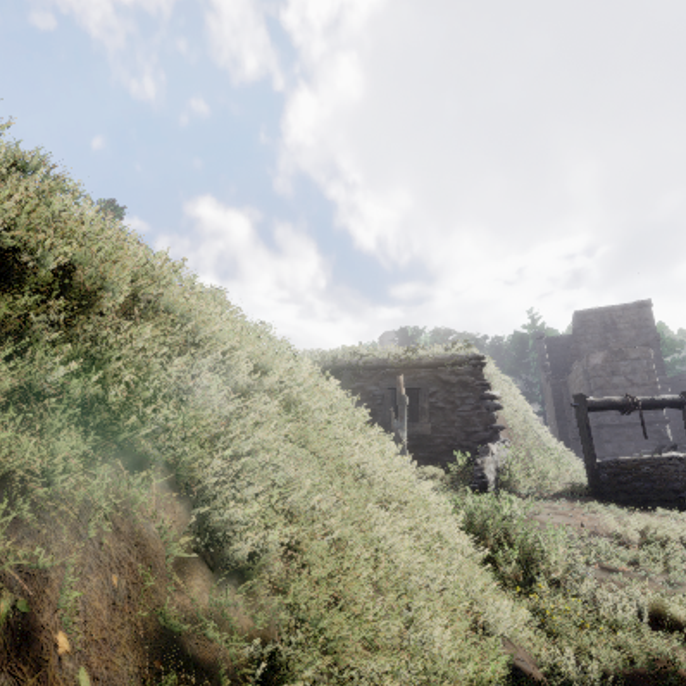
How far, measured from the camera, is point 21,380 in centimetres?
166

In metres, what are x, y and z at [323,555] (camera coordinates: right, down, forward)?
(-0.10, 0.99, 2.52)

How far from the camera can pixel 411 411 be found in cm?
1657

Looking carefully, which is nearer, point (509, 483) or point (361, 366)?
point (509, 483)

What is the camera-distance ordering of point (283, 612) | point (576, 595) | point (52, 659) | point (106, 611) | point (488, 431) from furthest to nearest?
1. point (488, 431)
2. point (576, 595)
3. point (283, 612)
4. point (106, 611)
5. point (52, 659)

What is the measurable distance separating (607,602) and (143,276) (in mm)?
4878

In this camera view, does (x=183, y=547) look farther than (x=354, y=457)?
No

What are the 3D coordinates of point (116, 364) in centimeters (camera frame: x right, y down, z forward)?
(-85, 8, 195)

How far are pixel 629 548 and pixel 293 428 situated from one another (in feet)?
18.6

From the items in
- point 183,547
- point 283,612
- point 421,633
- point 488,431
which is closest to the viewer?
point 183,547

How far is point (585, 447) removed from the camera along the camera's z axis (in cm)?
1091

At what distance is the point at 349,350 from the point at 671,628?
11473mm

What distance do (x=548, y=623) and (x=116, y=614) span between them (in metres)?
4.22

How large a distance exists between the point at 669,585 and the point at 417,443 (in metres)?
7.96

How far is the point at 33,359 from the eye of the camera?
175cm

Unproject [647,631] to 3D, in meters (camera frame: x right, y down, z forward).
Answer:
(2.45, 2.39, 4.82)

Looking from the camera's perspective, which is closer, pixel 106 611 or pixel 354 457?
pixel 106 611

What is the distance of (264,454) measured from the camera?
255 centimetres

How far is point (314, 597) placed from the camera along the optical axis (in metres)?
2.24

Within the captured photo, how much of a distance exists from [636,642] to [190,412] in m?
4.07

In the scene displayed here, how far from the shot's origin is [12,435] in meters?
1.53

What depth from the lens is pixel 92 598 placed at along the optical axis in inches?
59.3

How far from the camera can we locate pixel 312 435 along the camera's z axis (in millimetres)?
3403
